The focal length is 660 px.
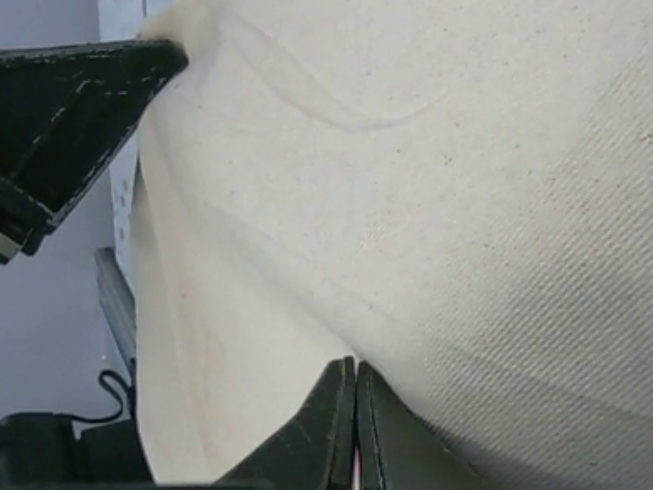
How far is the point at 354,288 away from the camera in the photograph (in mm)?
142

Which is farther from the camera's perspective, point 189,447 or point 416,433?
point 189,447

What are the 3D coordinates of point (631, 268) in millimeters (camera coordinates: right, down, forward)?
(43, 3, 91)

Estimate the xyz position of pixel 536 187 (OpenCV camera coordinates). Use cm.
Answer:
(3.3, -0.9, 10.4)

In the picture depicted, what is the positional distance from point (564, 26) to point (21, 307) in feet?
2.60

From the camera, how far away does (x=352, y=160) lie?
0.15 meters

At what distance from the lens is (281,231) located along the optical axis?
169 millimetres

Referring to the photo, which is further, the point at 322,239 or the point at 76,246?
the point at 76,246

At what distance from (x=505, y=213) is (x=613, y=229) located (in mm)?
20

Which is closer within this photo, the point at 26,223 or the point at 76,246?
the point at 26,223

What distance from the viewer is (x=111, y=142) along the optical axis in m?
0.27

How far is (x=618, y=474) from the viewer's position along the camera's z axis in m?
0.10

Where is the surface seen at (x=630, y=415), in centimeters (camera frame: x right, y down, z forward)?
(4.5, 2.5, 9.5)

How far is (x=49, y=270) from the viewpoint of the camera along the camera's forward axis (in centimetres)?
77.8

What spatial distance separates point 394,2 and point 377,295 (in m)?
0.06

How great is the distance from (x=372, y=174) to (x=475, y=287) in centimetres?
3.8

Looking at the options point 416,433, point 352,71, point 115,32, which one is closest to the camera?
point 416,433

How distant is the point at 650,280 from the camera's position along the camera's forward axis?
9.0 cm

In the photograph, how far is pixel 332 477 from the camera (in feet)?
0.27

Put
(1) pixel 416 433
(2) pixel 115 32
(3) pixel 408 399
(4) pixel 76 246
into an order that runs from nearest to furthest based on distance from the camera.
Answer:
(1) pixel 416 433, (3) pixel 408 399, (2) pixel 115 32, (4) pixel 76 246

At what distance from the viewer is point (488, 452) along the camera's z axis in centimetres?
11.2

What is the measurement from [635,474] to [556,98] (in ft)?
0.20
